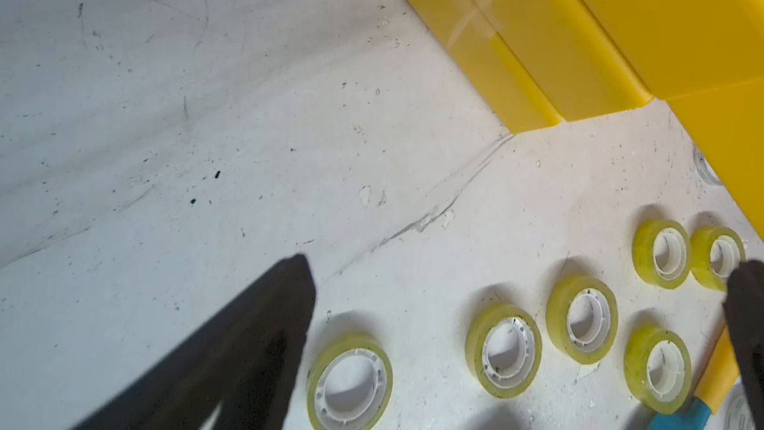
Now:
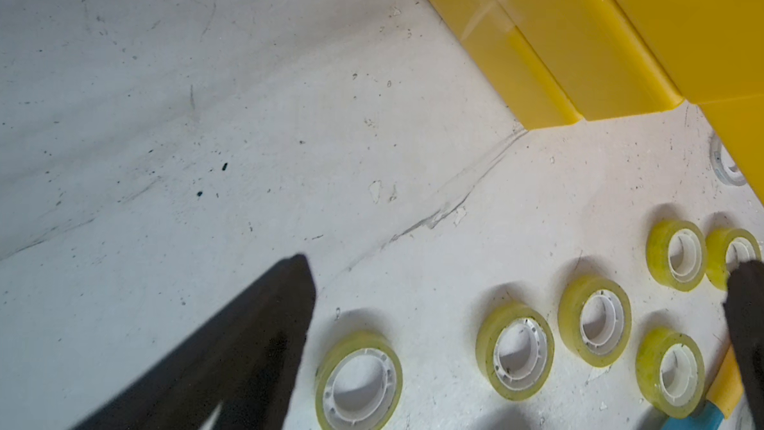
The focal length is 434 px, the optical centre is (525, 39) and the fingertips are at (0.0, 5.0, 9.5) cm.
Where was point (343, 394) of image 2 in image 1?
[334, 395]
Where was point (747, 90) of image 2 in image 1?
[706, 84]
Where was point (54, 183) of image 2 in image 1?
[51, 193]
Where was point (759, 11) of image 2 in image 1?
[710, 10]
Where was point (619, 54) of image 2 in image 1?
[591, 55]
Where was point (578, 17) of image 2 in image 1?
[553, 22]
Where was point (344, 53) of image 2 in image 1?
[333, 63]
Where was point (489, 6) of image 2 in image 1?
[472, 14]
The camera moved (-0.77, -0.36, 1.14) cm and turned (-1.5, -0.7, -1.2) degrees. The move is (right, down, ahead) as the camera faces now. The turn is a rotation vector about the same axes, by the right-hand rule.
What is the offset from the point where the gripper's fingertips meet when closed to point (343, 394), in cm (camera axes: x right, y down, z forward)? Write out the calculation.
In image 1: (334, 395)
Lens distortion: small
Without the rotation = (334, 395) rotated by (1.5, 0.7, 1.2) degrees = (337, 371)
Disparity in y = 371 - 394 = -23 px
Pixels from centre = 371 - 39 = 332 px
Depth = (focal length * move down - pixels from centre * move ahead) / disparity = (434 * (-0.36) - 332 * 1.14) / (-23) = (-156.24 - 378.48) / (-23) = -534.72 / (-23) = 23.2 cm
Right of the camera: about -9.8 cm
Down from the camera: about 17.8 cm
Offset = (right, down, depth) - fingertips = (-9.8, 17.8, 23.2) - (0.0, 5.0, 9.5) = (-9.8, 12.8, 13.7) cm
Between the fingers? no
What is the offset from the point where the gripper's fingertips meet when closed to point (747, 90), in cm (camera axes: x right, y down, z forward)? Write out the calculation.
In image 1: (706, 84)
Lens distortion: small
Without the rotation = (706, 84) rotated by (1.5, 0.7, 1.2) degrees = (711, 77)
Disparity in x = 711 - 747 = -36 px
Pixels from centre = 711 - 525 = 186 px
Depth = (focal length * move right - pixels from centre * move ahead) / disparity = (434 * (-0.77) - 186 * 1.14) / (-36) = (-334.18 - 212.04) / (-36) = -546.22 / (-36) = 15.2 cm
Right of the camera = (x - centre x) * depth / focal length = (747 - 525) * 15.2 / 434 = 7.8 cm
Down from the camera = (y - centre y) * depth / focal length = (90 - 39) * 15.2 / 434 = 1.8 cm
Offset = (right, down, depth) - fingertips = (7.8, 1.8, 15.2) - (0.0, 5.0, 9.5) = (7.8, -3.2, 5.7) cm
Between the fingers? no
